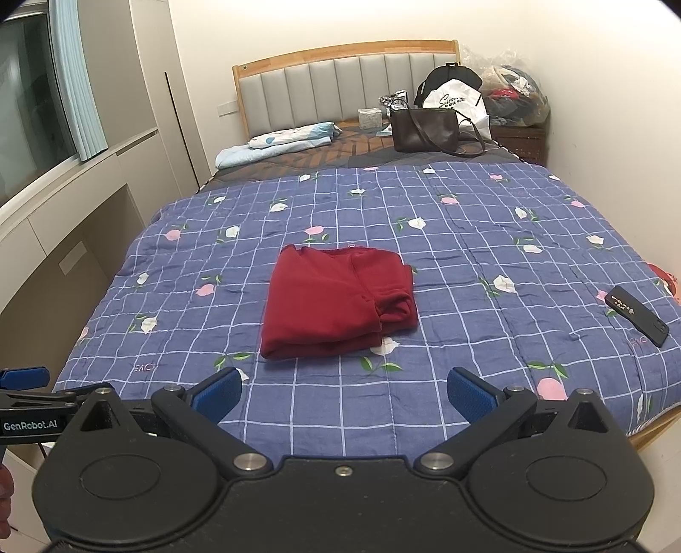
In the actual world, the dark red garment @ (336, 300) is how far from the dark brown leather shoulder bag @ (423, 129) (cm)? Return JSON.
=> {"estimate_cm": 111.1}
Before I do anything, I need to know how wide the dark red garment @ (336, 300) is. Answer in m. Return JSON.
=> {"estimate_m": 0.254}
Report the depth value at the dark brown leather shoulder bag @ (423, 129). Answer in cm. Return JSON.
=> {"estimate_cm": 126.0}
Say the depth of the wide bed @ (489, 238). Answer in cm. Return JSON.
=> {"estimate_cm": 70.2}
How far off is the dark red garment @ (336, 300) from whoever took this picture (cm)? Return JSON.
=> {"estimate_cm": 52.3}
